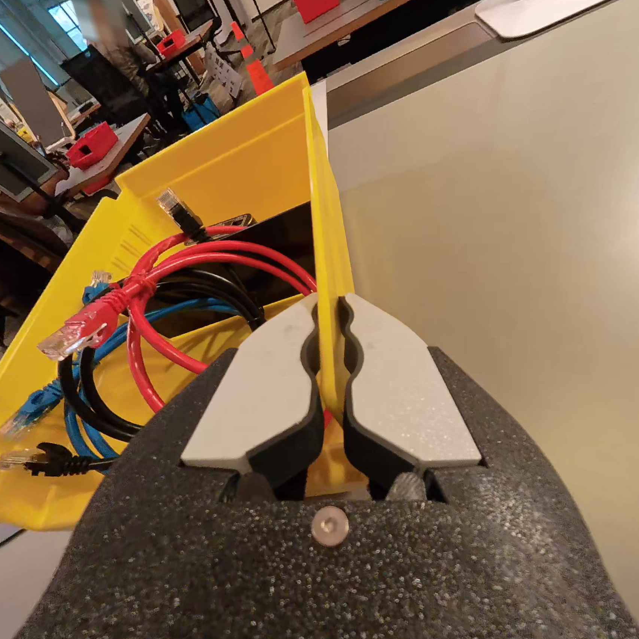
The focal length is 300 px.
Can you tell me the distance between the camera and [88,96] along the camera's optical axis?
408.4 cm

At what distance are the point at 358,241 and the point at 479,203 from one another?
102 millimetres

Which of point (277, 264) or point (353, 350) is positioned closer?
point (353, 350)

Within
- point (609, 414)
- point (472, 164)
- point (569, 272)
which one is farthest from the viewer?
point (472, 164)

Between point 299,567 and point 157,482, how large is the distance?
33mm

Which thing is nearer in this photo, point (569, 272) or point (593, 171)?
point (569, 272)

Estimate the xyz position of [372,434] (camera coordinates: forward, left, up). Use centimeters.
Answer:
(6.8, -1.2, -2.6)

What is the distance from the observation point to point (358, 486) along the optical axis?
12.8 cm

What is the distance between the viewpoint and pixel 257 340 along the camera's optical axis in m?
0.098

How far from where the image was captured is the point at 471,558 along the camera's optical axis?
4.5 cm

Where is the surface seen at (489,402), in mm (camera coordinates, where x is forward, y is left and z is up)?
(74, -43, -21)

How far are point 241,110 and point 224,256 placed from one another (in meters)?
0.160

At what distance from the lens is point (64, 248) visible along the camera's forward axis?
5.417ft

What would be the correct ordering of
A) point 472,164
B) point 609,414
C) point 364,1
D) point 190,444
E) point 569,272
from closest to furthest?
point 190,444, point 609,414, point 569,272, point 472,164, point 364,1

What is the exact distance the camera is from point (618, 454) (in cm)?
12.8

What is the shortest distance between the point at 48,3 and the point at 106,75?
3769mm

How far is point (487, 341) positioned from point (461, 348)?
0.050 feet

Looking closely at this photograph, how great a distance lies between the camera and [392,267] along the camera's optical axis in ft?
0.781

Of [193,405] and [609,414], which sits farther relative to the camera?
[609,414]

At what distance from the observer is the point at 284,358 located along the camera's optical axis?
0.091m

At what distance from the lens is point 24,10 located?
15.305 ft

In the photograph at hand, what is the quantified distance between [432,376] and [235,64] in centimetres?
592.8

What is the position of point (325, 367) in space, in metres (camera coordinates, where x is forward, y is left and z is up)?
(0.107, -0.002, -0.017)
